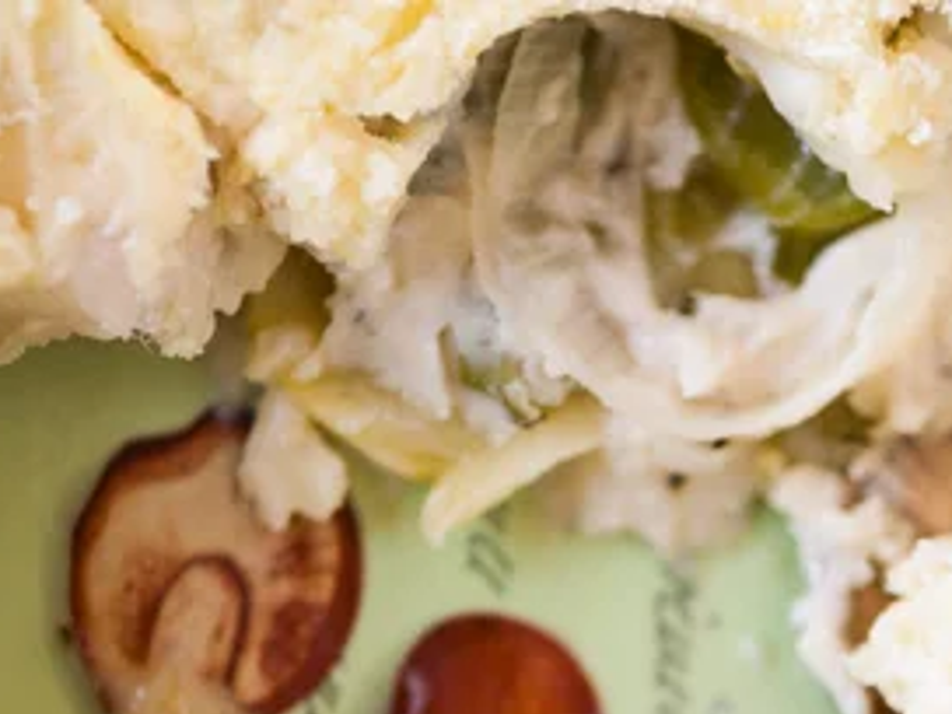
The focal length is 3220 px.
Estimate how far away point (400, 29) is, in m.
0.236
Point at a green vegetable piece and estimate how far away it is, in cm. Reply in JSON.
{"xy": [761, 148], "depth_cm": 25.3}
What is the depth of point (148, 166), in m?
0.234
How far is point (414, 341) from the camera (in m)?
0.254
